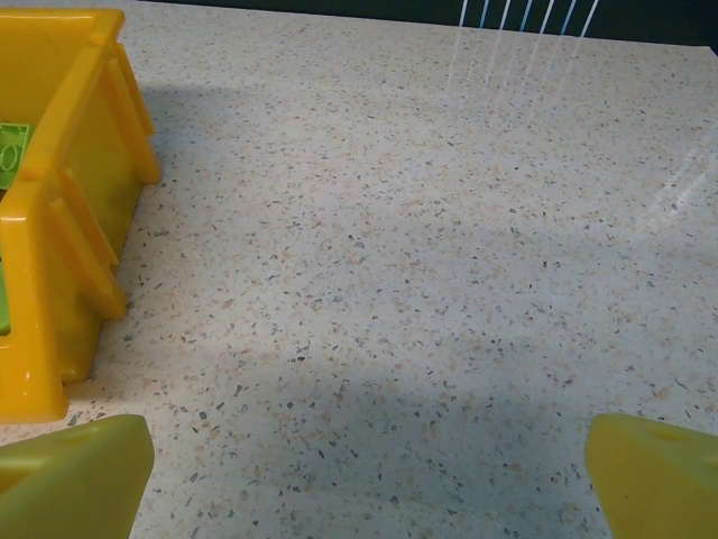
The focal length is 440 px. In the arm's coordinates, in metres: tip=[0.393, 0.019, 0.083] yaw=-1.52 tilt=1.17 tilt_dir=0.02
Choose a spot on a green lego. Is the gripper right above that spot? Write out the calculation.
Green lego: at (11, 151)
Where the gripper would land: (354, 515)
Error right in the picture ≈ -0.173 m
Error up in the picture ≈ 0.152 m
Picture right, in the arm's axes = (cos(yaw), sin(yaw)) = (cos(-1.52), sin(-1.52)) = (0.051, -0.999)
Picture up, in the arm's axes = (-sin(yaw), cos(yaw)) = (0.999, 0.051)
Move = error right × picture right + error up × picture up = -0.173 × (0.051, -0.999) + 0.152 × (0.999, 0.051) = (0.143, 0.181) m
Goal = tip + move = (0.393, 0.019) + (0.143, 0.181) = (0.536, 0.200) m
Length of the move = √(0.143² + 0.181²) = 0.231 m
Lined up (within 0.02 m)? 0.231 ≥ 0.02, so no
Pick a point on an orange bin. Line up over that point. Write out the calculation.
Orange bin: at (66, 225)
Where the gripper would land: (354, 515)
Error right in the picture ≈ -0.098 m
Error up in the picture ≈ 0.072 m
Picture right, in the arm's axes = (cos(yaw), sin(yaw)) = (cos(-1.52), sin(-1.52)) = (0.051, -0.999)
Picture up, in the arm's axes = (-sin(yaw), cos(yaw)) = (0.999, 0.051)
Move = error right × picture right + error up × picture up = -0.098 × (0.051, -0.999) + 0.072 × (0.999, 0.051) = (0.067, 0.102) m
Goal = tip + move = (0.393, 0.019) + (0.067, 0.102) = (0.460, 0.121) m
Length of the move = √(0.067² + 0.102²) = 0.122 m
Lined up before moving (within 0.02 m)? 0.122 ≥ 0.02, so no
